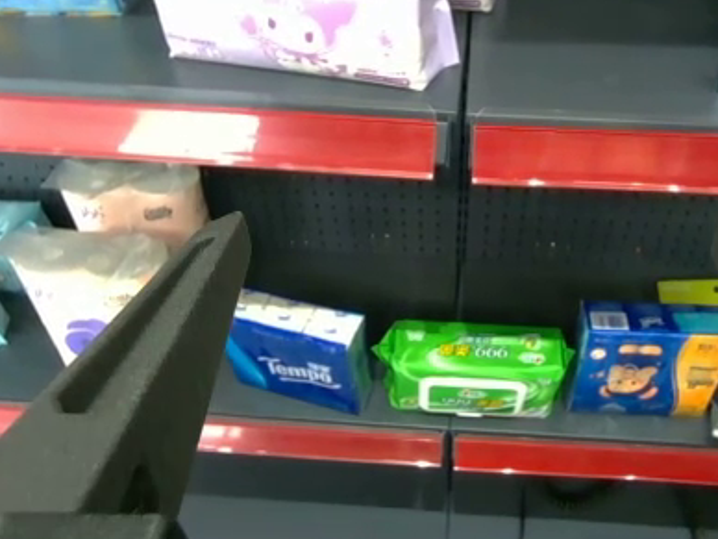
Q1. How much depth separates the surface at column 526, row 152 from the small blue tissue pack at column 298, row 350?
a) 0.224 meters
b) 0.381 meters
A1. a)

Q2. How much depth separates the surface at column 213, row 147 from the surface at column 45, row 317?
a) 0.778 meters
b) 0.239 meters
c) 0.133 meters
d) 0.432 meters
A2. b)

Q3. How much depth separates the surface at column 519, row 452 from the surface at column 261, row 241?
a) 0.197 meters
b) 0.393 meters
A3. a)

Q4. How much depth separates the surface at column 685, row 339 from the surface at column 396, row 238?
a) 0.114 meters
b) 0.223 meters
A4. b)

